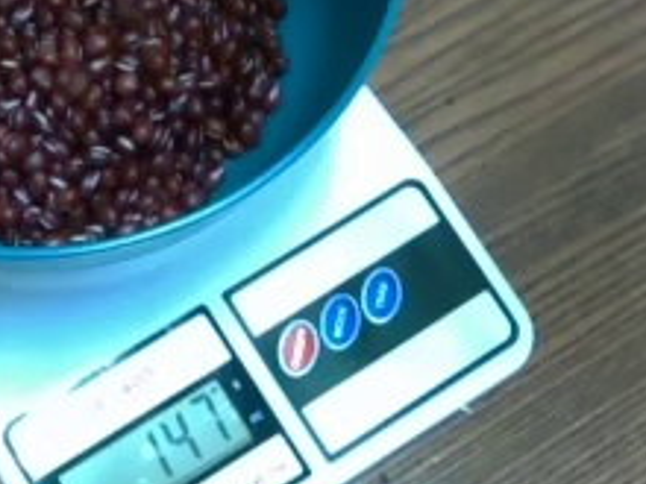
Q1. Quick one: depth of the scale near <415, 297>? Answer in mm. Number only.
A1. 285

Q2. distance the scale near <415, 297> and pixel <253, 186>
Answer in mm. Number only.
A2. 100

Q3. I'd like the distance from the camera to pixel <547, 89>. Answer in mm. Number only.
A3. 334

